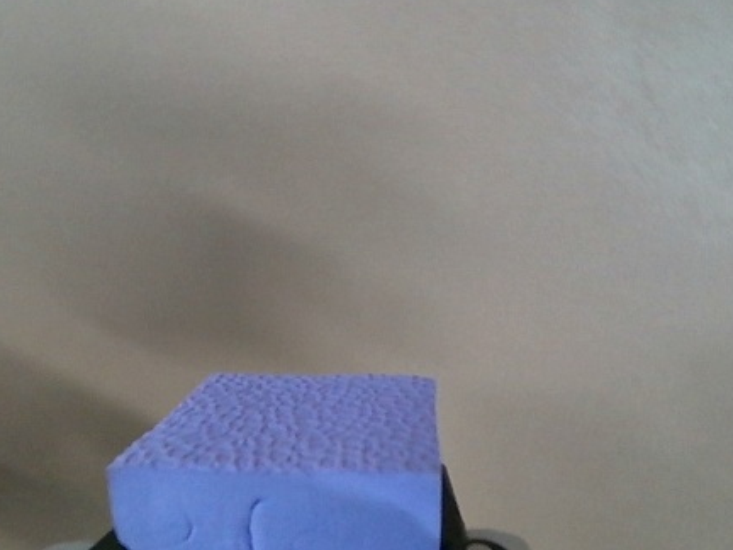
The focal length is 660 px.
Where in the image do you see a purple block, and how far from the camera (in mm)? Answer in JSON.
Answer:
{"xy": [285, 513], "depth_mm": 109}

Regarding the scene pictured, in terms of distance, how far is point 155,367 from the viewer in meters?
0.333

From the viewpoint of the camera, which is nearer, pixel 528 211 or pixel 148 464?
pixel 148 464

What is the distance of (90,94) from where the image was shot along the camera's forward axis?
30.1cm

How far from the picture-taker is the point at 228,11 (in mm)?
283

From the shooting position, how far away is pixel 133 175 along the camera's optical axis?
0.308 meters

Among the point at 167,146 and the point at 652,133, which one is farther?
the point at 167,146

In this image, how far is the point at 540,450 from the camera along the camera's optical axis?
1.027 feet

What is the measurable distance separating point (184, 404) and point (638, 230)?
0.701ft

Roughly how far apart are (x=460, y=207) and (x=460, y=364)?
73 mm

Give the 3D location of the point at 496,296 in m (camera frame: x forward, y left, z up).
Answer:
(0.298, -0.058, -0.009)

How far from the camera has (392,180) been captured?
0.291 meters

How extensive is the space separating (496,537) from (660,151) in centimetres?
21.0

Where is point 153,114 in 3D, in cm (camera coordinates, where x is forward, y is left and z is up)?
(29.9, 9.9, 7.5)

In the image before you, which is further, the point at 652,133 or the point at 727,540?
the point at 727,540

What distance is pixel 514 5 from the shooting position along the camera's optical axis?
0.872ft

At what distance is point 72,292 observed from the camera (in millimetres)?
329

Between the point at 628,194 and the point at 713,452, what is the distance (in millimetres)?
125
